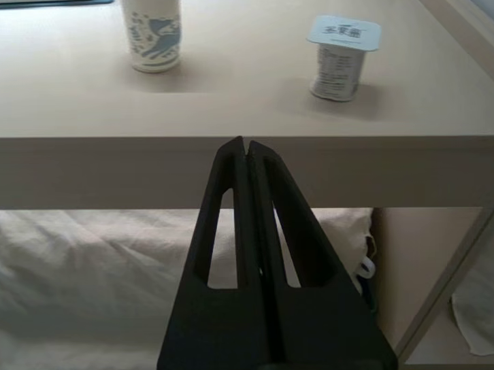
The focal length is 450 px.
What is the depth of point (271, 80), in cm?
45.6
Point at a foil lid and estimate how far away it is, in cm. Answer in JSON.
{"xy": [346, 32], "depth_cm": 40.3}
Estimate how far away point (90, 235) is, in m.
0.716
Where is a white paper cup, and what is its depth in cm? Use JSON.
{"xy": [152, 19], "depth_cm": 42.2}
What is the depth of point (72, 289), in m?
0.735
